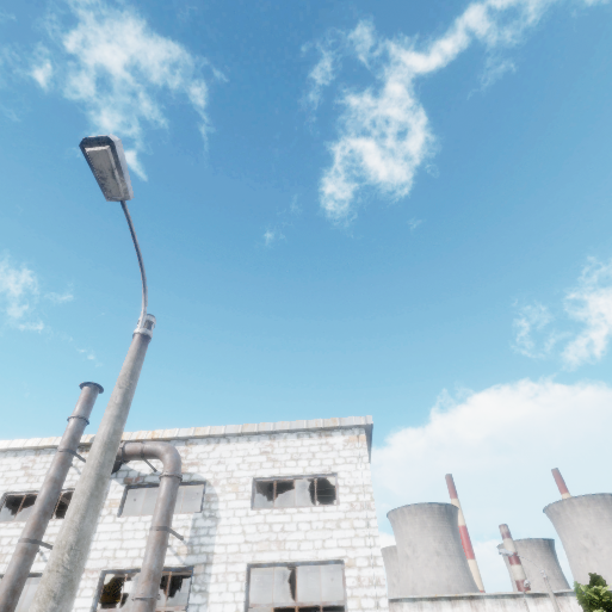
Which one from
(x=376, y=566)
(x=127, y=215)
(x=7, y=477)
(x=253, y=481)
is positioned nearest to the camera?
(x=127, y=215)

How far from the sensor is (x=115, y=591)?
79.8 feet

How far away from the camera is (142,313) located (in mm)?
6087

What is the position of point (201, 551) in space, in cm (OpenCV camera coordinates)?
(-323, 761, 1121)

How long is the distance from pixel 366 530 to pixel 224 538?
4405mm

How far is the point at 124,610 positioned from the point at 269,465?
568 cm

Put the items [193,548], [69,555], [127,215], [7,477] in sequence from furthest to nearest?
[7,477], [193,548], [127,215], [69,555]

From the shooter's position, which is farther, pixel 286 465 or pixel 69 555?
pixel 286 465

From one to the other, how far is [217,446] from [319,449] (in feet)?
12.2

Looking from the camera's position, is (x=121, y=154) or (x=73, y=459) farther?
(x=73, y=459)

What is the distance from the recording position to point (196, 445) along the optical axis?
13.7 meters

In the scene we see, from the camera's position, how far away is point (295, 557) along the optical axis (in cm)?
1086

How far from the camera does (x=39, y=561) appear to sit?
1145cm

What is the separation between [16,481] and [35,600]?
1321cm

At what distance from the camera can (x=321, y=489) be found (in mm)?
18338

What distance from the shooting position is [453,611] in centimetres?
4014

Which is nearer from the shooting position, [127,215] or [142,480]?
[127,215]

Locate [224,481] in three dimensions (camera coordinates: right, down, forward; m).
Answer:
(-2.79, 6.08, 12.66)

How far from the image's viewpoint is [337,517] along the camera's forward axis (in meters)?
11.5

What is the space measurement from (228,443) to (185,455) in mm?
1585

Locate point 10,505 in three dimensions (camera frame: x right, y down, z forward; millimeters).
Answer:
(-15297, 10413, 18967)

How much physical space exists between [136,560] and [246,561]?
3.45 m

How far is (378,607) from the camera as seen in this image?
32.3ft
